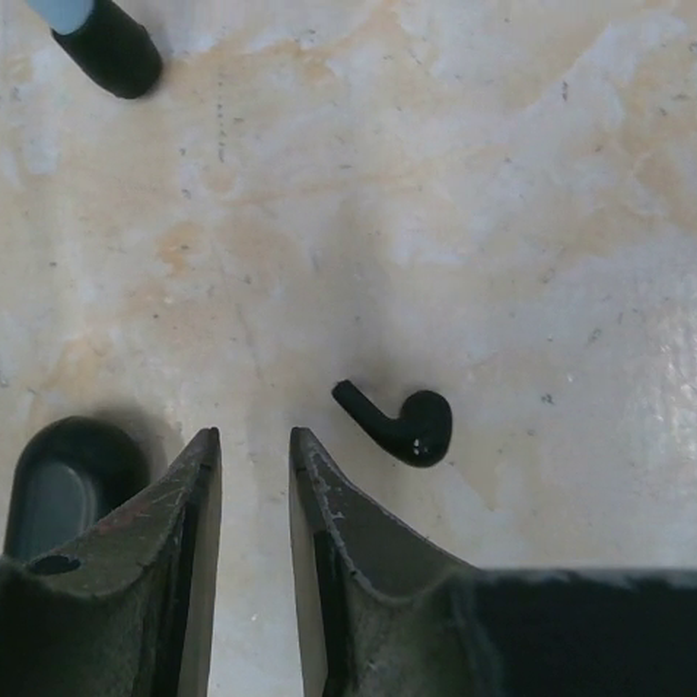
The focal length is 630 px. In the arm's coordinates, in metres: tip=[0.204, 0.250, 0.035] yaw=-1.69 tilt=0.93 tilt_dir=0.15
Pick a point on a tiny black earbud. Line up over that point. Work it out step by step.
Tiny black earbud: pixel (416, 436)
Where the gripper would land: (286, 431)
Offset right in the picture ≈ 0.034 m
Offset up in the picture ≈ 0.001 m
Picture right, in the arm's axes = (cos(yaw), sin(yaw)) = (cos(-1.69), sin(-1.69)) = (-0.119, -0.993)
Picture up, in the arm's axes = (-sin(yaw), cos(yaw)) = (0.993, -0.119)
Move = offset right * picture right + offset up * picture up = 0.034 * (-0.119, -0.993) + 0.001 * (0.993, -0.119) = (-0.003, -0.034) m
Target = tip + move = (0.204, 0.250) + (-0.003, -0.034) = (0.201, 0.216) m
Distance to move = sqrt((-0.003)^2 + (-0.034)^2) = 0.034 m
Lined up to begin with (within 0.02 m)? 0.034 >= 0.02, so no
